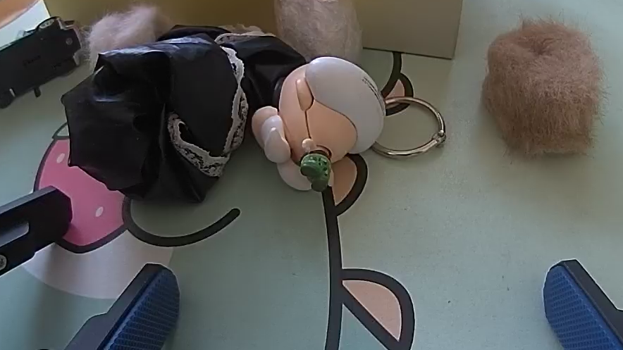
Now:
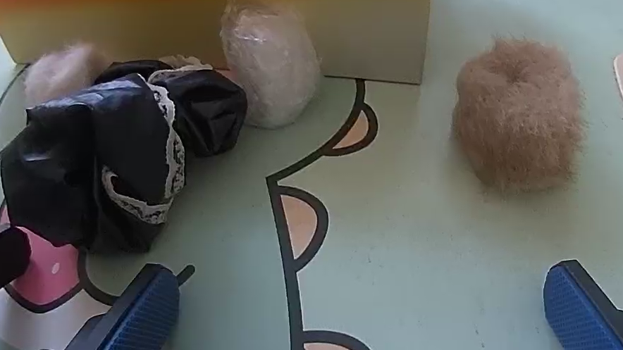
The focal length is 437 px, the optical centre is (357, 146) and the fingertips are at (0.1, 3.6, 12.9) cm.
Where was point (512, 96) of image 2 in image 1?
[538, 66]
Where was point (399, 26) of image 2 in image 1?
[435, 5]
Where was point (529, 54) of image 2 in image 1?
[554, 33]
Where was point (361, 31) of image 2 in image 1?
[401, 5]
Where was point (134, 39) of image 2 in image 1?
[185, 8]
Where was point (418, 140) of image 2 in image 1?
[450, 108]
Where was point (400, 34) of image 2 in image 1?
[436, 13]
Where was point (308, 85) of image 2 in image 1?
[354, 52]
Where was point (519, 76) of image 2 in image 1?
[545, 50]
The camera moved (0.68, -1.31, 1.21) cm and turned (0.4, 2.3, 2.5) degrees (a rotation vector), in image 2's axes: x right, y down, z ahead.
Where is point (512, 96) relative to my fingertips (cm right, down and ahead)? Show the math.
Same point in image 1: (538, 66)
Lens distortion: too large to triangulate
Estimated depth ≈ 12.7 cm
Right of the camera ≈ 4.7 cm
Down from the camera ≈ -1.5 cm
Offset = (right, down, depth) − fingertips = (4.7, -1.5, 12.7) − (0.1, 3.6, 12.9) = (4.6, -5.1, -0.2) cm
Between the fingers? no
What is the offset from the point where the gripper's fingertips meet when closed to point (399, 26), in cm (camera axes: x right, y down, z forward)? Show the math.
Same point in image 1: (435, 5)
Lens distortion: too large to triangulate
Estimated depth ≈ 15.6 cm
Right of the camera = (x − centre x) × depth / focal length = (399 − 357) × 15.6 / 437 = 1.5 cm
Down from the camera = (y − centre y) × depth / focal length = (26 − 146) × 15.6 / 437 = -4.3 cm
Offset = (right, down, depth) − fingertips = (1.5, -4.3, 15.6) − (0.1, 3.6, 12.9) = (1.4, -7.9, 2.7) cm
Between the fingers? no
